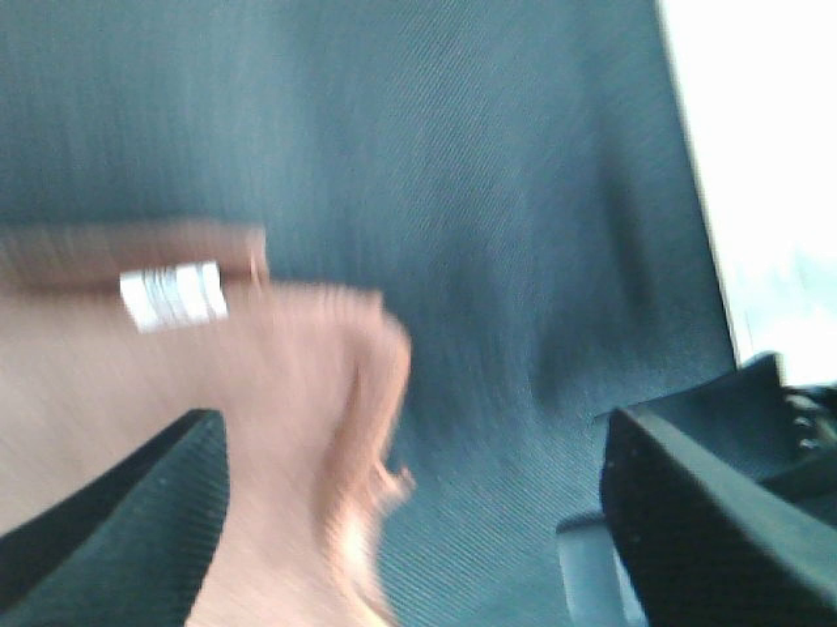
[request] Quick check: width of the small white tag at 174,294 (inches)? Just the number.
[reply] 0.7
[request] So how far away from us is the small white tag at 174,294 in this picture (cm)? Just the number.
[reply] 20.7
